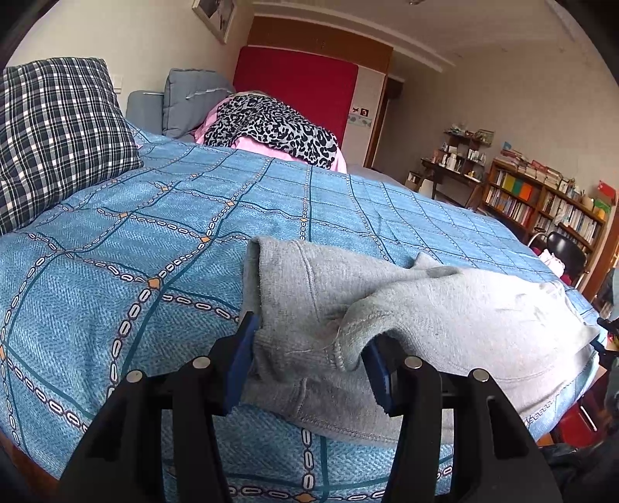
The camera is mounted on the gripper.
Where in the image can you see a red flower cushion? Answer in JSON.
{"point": null}
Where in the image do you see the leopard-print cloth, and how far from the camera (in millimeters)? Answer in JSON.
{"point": [271, 128], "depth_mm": 1046}
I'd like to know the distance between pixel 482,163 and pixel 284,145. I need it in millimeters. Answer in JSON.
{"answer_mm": 2957}
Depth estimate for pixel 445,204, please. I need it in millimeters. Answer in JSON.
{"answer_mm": 861}
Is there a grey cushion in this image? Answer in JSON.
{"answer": true}
